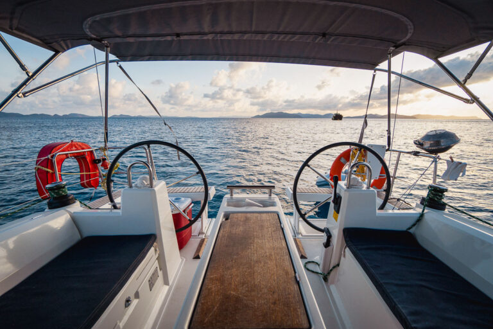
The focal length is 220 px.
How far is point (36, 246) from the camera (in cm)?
118.9
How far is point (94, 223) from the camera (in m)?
1.423
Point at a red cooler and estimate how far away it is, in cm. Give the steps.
Position in the image: (181, 219)
Edge pixels: (180, 196), (183, 247)
Span in the image = √((183 - 180)² + (247 - 196)²) = 51 px
Physical span ≈ 45.3 cm
Distance = focal length · physical span / span in the image = 220 · 45.3 / 51 = 195.4 cm
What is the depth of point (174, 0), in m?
1.448
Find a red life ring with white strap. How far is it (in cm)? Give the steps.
Position in the image: (49, 167)
Edge pixels: (35, 168), (95, 162)
Span in the image = √((95 - 35)² + (168 - 162)²) = 60 px
Physical span ≈ 61.5 cm
Distance = focal length · physical span / span in the image = 220 · 61.5 / 60 = 225.5 cm
